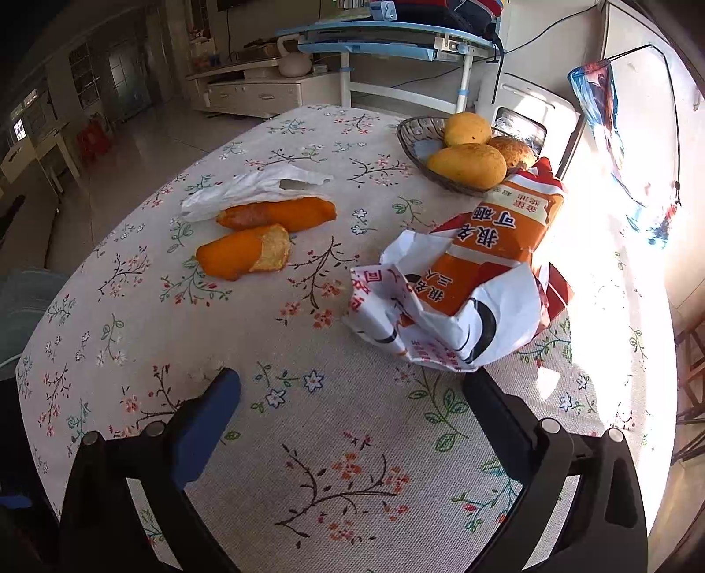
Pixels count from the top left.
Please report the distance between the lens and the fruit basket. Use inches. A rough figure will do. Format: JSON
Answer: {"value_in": 8}
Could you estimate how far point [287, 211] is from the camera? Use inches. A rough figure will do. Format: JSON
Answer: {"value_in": 6}
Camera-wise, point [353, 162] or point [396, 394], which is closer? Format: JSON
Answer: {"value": "point [396, 394]"}
